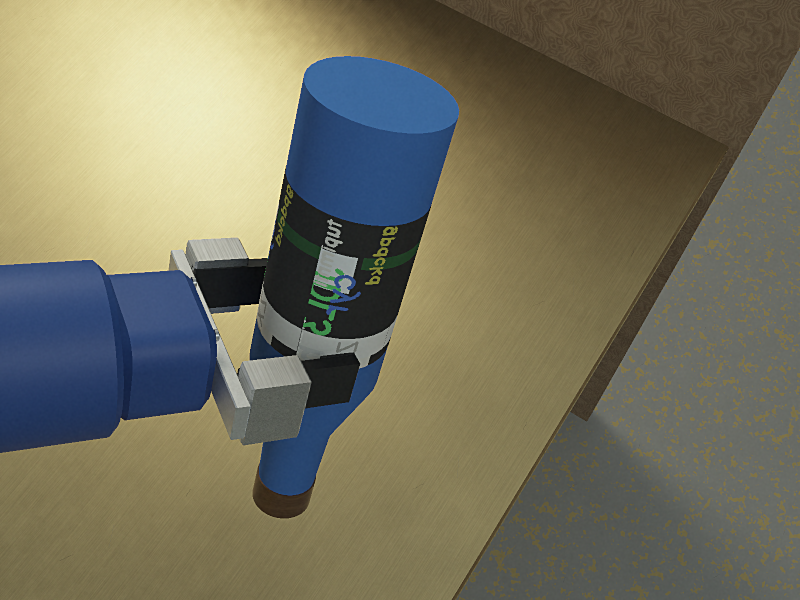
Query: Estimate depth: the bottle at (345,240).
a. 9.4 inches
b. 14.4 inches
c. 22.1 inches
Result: b.
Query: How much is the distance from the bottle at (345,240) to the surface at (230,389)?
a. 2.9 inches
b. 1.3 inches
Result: a.
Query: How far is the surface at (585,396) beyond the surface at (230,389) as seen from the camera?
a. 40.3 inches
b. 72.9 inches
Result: a.
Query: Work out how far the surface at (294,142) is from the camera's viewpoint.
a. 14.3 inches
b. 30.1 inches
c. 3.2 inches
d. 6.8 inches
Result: a.
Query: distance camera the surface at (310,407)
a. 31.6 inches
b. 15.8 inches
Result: b.
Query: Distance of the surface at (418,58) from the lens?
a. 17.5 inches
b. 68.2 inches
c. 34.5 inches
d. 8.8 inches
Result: c.
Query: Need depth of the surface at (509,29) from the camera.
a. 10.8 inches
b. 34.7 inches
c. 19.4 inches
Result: b.
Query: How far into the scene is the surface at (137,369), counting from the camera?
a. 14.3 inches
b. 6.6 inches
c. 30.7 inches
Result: a.
